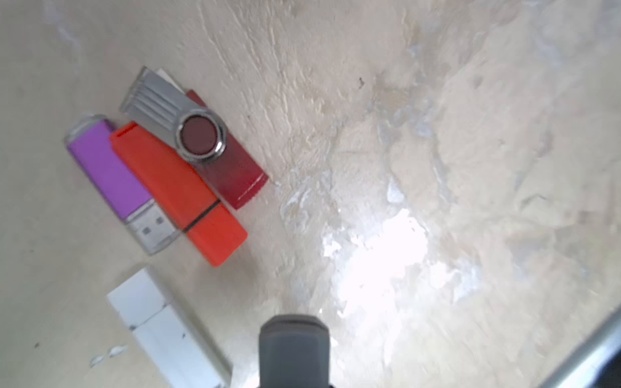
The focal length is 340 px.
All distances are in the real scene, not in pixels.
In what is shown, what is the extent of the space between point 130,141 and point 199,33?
0.042m

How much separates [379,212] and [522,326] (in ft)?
0.251

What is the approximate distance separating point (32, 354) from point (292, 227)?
0.107 meters

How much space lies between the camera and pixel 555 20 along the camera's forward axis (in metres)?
0.131

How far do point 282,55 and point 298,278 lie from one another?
76 mm

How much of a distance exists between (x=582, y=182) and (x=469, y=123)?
52 millimetres

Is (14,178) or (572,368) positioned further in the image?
(572,368)

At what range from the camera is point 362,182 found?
128mm

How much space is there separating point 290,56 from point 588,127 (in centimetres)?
11.7

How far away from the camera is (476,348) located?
0.137m

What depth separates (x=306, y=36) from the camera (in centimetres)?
12.2

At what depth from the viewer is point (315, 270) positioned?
5.03 inches

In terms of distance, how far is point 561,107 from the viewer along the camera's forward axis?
0.133 meters

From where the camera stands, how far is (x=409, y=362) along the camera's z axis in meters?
0.135

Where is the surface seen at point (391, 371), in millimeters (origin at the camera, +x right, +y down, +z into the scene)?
(33, 68, 134)

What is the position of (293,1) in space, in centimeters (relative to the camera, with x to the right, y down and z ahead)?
(-0.6, -6.1, 12.1)

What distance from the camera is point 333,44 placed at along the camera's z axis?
0.405 ft

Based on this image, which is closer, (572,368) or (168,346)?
(168,346)

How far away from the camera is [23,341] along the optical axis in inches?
4.67

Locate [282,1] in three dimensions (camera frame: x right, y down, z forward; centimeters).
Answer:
(-1.0, -6.1, 12.1)
